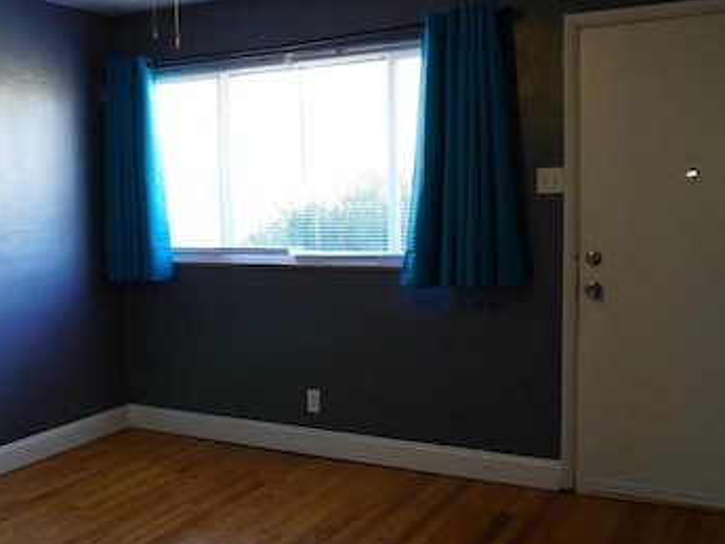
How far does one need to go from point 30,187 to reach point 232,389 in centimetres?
152

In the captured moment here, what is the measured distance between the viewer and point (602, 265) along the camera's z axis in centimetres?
379

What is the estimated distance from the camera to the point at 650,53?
144 inches

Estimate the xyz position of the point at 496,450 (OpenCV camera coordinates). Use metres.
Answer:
(0.60, 0.82, 4.02)

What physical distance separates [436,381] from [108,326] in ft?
6.29

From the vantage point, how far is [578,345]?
12.6ft

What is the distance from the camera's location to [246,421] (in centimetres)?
457

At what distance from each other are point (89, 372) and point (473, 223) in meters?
2.29

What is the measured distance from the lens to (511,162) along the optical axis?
12.6 ft

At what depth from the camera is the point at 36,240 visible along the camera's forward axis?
4255mm

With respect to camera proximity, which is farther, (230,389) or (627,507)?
(230,389)

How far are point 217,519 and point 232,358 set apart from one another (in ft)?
4.14

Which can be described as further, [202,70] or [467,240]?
[202,70]

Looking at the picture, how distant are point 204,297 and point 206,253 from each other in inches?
9.6

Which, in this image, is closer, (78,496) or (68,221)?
(78,496)

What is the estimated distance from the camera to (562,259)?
3.83 metres

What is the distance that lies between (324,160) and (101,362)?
1.73 m

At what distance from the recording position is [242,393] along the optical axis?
181 inches

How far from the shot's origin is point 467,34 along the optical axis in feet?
12.5

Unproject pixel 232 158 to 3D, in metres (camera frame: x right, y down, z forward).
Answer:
(-0.71, -0.62, 4.58)

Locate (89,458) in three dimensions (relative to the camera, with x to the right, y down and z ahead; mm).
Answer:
(-1411, 969, 4275)
